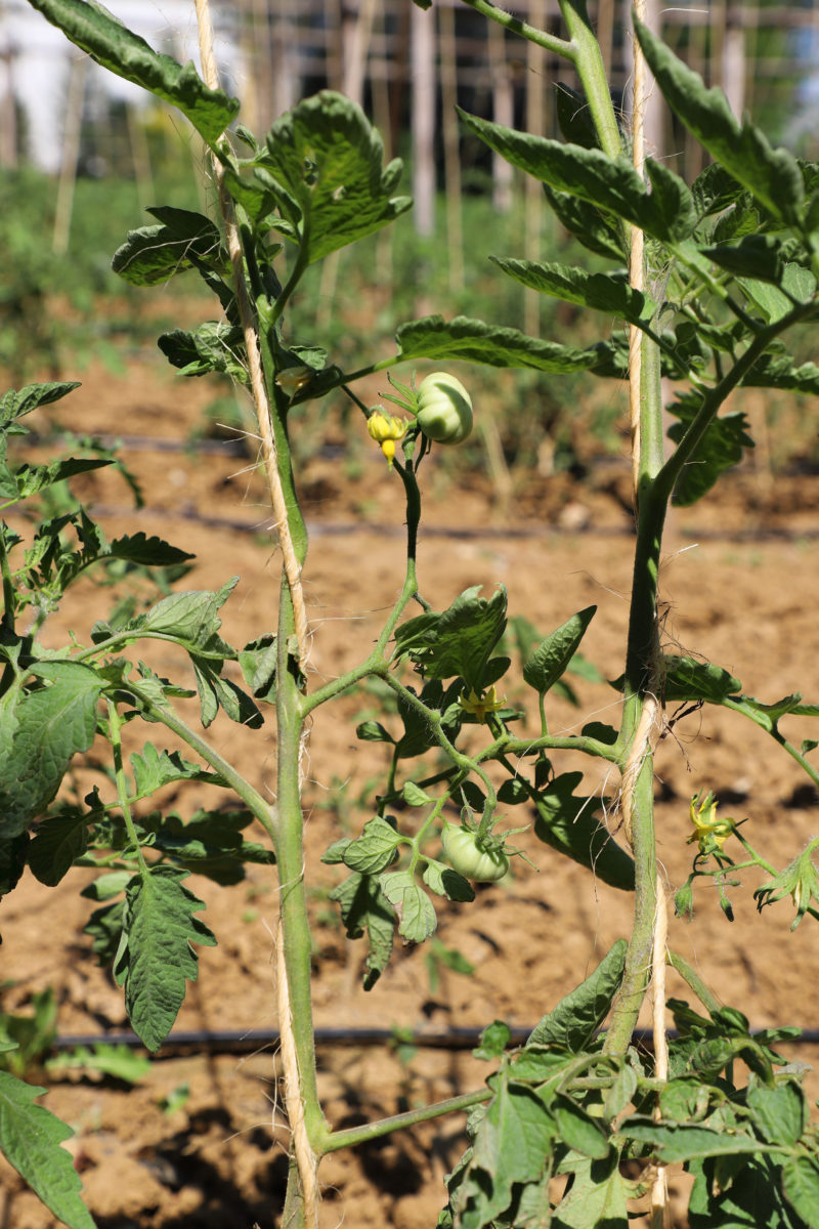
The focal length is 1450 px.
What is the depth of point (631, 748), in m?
0.688
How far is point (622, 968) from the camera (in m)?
0.674
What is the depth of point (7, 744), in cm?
64.7
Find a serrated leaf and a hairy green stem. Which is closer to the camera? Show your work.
Serrated leaf: pixel (596, 179), depth ≈ 56.1 cm
Hairy green stem: pixel (296, 866), depth ≈ 68.9 cm
Depths: 56.1 < 68.9
Closer: serrated leaf
